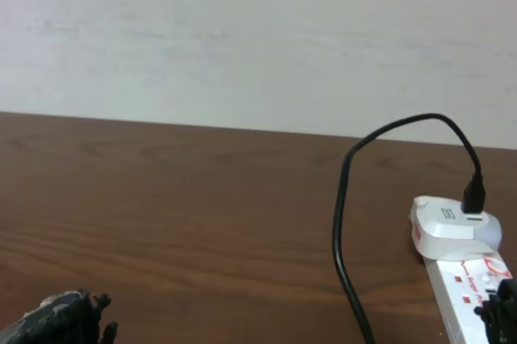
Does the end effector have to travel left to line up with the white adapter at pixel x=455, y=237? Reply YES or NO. NO.
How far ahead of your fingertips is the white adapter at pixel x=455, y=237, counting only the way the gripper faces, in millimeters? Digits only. 210
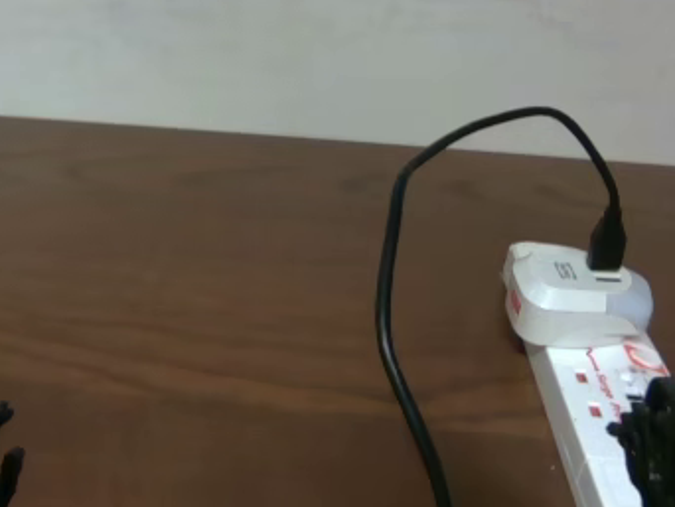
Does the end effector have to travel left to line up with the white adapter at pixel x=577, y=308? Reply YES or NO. NO.
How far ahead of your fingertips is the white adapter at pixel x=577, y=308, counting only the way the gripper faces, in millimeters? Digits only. 209
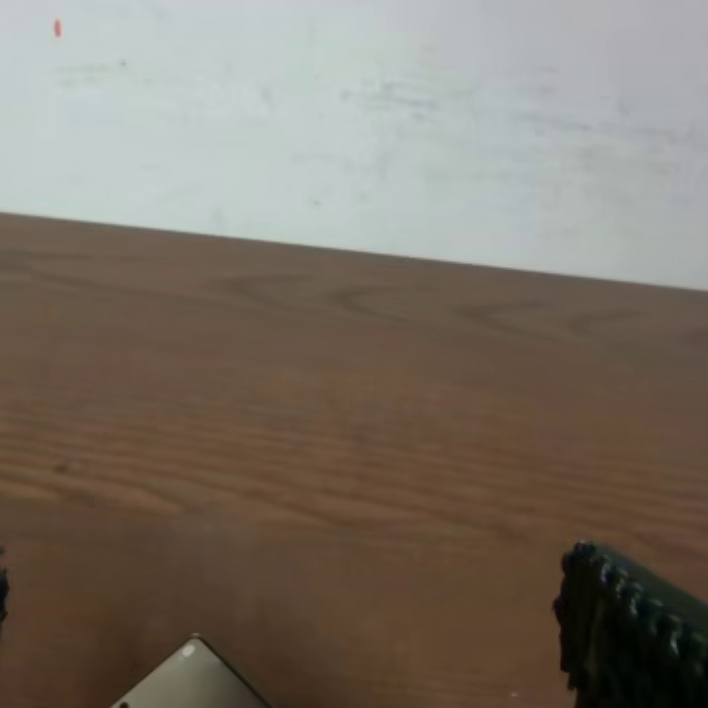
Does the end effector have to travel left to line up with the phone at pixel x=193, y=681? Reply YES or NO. YES.
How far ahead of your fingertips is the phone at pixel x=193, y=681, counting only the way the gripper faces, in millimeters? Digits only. 89
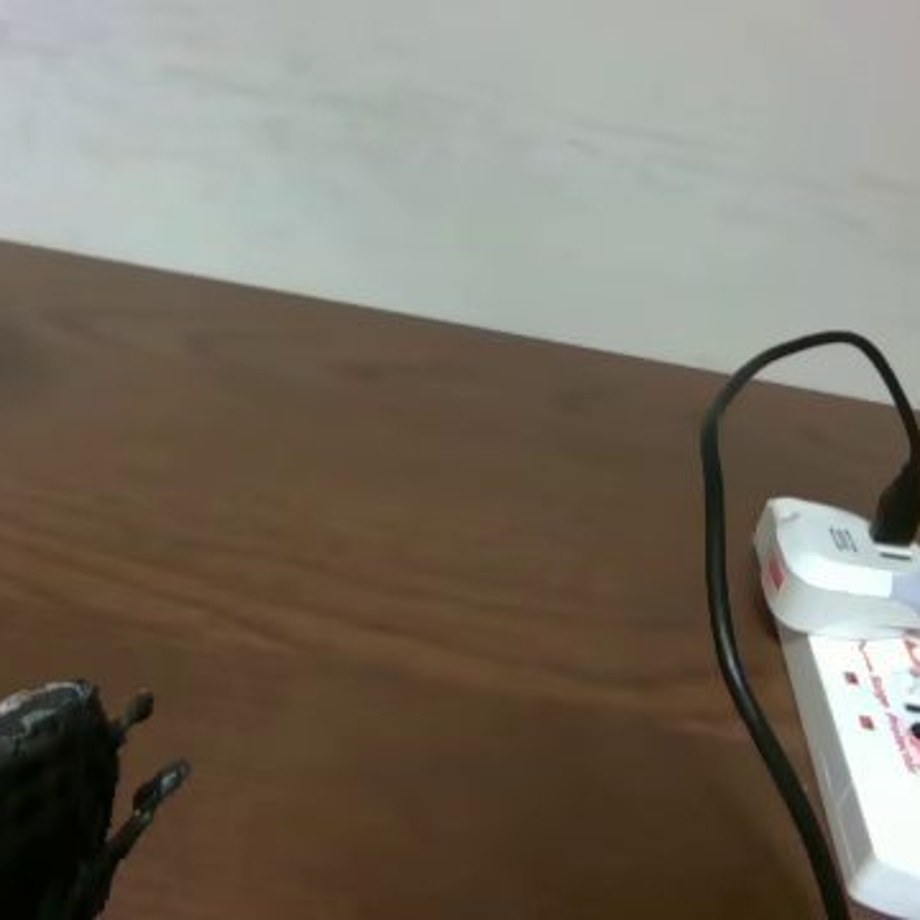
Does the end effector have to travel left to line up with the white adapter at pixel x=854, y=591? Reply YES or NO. NO.
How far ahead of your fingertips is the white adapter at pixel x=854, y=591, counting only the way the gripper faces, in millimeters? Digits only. 219
